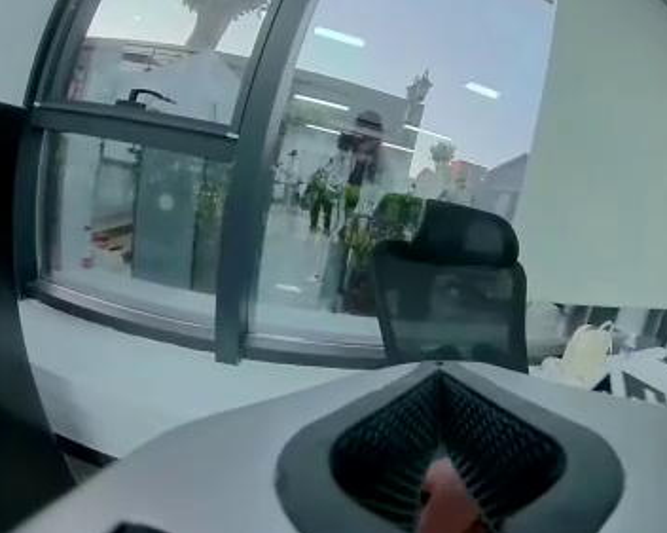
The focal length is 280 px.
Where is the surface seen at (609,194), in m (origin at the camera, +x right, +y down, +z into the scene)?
(1.098, -0.270, 0.770)

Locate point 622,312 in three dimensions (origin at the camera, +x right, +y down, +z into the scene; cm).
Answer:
(175.2, 37.6, 119.5)

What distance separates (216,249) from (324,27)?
78.5cm

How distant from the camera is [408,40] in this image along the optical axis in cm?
71.1

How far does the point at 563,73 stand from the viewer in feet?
2.131

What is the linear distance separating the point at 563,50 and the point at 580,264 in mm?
878

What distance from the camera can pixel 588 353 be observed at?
0.942m

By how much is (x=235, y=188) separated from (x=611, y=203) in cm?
140.9

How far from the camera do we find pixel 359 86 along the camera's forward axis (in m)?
0.778

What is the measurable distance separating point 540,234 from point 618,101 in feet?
2.387

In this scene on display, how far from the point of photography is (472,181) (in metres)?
0.838

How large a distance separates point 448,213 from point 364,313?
483mm

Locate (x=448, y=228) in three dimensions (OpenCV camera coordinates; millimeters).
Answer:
(300, -98, 711)

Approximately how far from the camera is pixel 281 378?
97.0 cm

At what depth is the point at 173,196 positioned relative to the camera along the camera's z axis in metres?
0.964

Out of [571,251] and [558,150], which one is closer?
[558,150]

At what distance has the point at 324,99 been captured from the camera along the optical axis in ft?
2.627

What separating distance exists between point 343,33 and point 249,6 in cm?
32.6

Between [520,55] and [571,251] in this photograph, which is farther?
[571,251]

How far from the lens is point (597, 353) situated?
923mm
